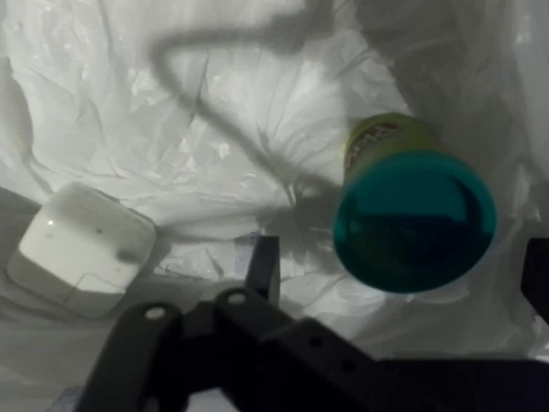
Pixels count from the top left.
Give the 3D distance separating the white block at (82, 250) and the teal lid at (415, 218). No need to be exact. 133 mm.
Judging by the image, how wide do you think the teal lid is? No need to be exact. 50 mm.
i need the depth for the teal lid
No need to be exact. 148 mm.
